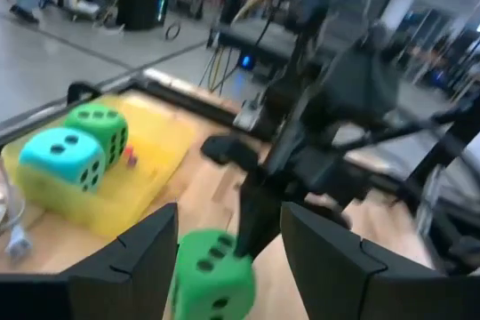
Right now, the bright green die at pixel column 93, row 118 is 38cm from the gripper tips.
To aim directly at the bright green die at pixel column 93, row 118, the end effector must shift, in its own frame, down.
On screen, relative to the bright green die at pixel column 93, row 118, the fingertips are lower.
